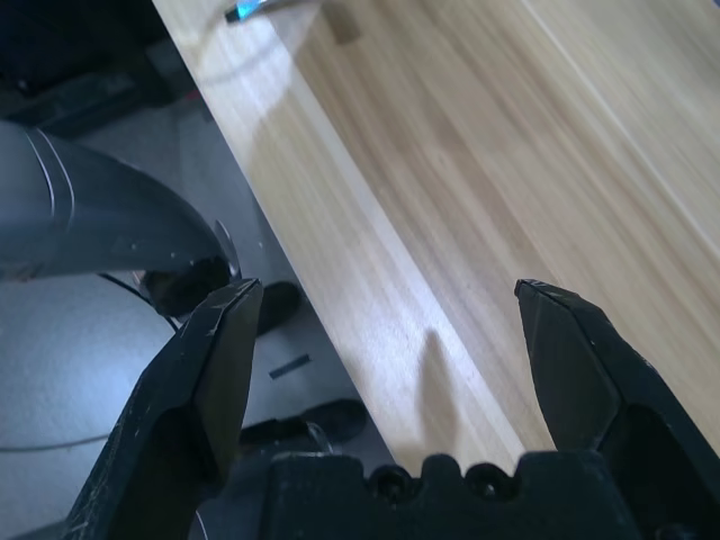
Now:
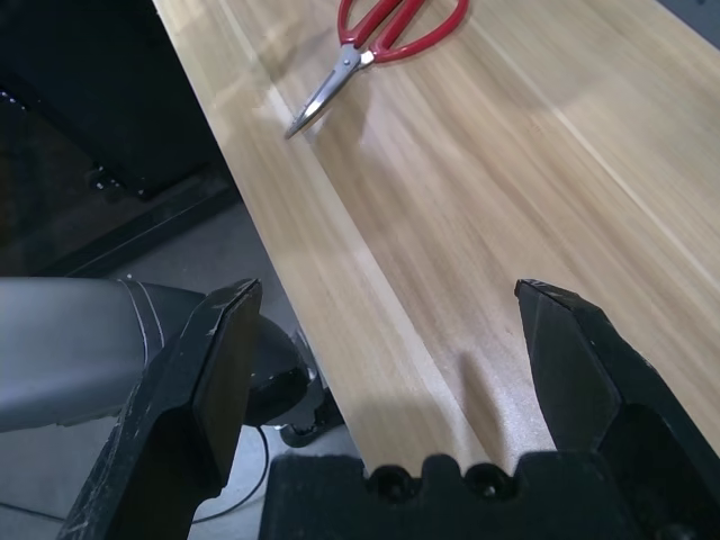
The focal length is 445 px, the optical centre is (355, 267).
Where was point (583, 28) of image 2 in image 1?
out of view
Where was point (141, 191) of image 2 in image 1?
[22, 83]
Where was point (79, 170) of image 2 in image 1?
out of view
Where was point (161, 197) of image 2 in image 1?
[49, 95]
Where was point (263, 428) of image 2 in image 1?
hidden
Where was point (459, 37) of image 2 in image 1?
out of view
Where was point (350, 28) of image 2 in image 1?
out of view
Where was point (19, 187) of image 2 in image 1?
out of view
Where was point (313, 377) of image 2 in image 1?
[233, 274]
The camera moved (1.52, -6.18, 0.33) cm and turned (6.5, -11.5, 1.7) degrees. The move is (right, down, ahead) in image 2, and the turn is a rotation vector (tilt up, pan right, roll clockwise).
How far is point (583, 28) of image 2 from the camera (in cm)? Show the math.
In image 1: out of view, so can't triangulate
Estimated depth ≈ 27.6 cm
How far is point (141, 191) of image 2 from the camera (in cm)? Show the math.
In image 1: (22, 83)
Lens distortion: small
Without the rotation = (22, 83) rotated by (-6.5, 11.5, -1.7) degrees = (149, 164)
Parallax in y = 164 - 191 = -27 px
Pixels from centre = 164 - 267 = -103 px
Depth = (focal length × move down - pixels from centre × move ahead) / parallax = (445 × (-6.18) - (-103) × 0.33) / (-27) = (-2750.1 - (-33.99)) / (-27) = -2716.11 / (-27) = 100.6 cm
